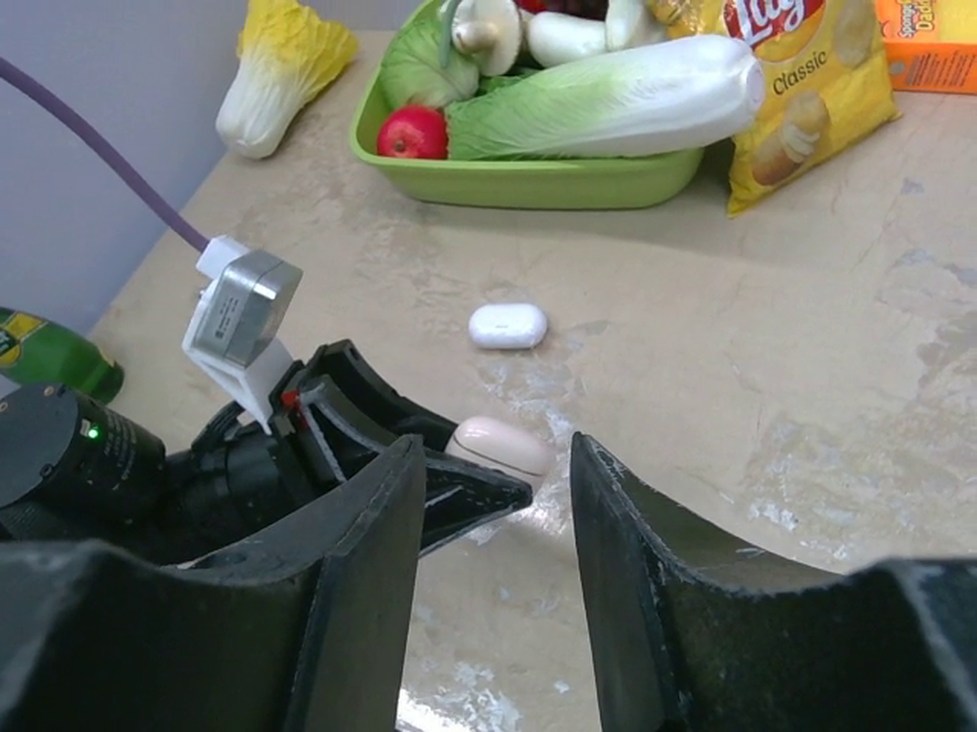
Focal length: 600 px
the white capsule at column 510, row 327 distance along gripper axis - 26.5 centimetres
